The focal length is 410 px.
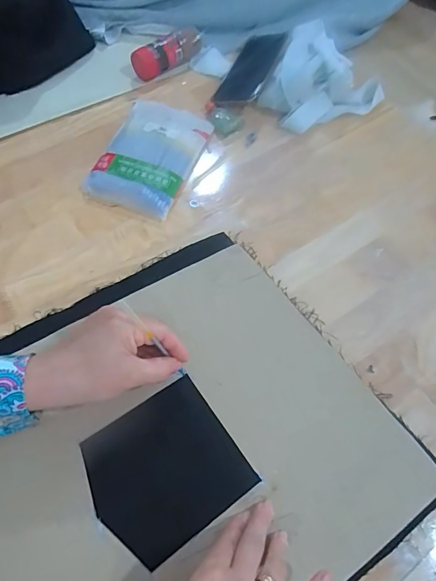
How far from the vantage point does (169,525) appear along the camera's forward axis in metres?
0.333

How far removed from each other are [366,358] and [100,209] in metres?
0.347

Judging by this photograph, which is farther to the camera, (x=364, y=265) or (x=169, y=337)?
(x=364, y=265)

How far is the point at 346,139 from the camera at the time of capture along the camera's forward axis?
0.572 metres

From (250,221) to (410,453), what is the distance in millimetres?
295

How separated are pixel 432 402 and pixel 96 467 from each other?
0.322m

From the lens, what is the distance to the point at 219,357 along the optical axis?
0.404m

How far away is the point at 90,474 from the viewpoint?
34.6 cm

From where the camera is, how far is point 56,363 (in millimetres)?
313

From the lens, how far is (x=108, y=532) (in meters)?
0.327

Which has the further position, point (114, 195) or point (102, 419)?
point (114, 195)

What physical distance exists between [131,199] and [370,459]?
0.378 metres

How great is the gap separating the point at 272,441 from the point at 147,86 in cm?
52.2

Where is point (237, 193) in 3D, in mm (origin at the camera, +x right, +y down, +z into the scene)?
(24, -121, 516)

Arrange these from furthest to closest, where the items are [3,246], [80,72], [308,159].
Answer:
[80,72] > [308,159] > [3,246]

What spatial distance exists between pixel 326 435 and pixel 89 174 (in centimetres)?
39.8

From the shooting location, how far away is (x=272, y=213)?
50.7 centimetres

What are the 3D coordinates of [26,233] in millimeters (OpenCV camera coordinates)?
(-221, -66, 482)

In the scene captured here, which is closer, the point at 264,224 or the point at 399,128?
the point at 264,224

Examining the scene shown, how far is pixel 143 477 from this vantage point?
349mm

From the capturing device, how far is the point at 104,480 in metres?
0.345

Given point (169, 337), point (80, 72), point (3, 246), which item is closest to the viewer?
point (169, 337)

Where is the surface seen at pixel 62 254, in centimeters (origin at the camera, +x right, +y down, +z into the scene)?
(-17.6, -4.0, 46.9)
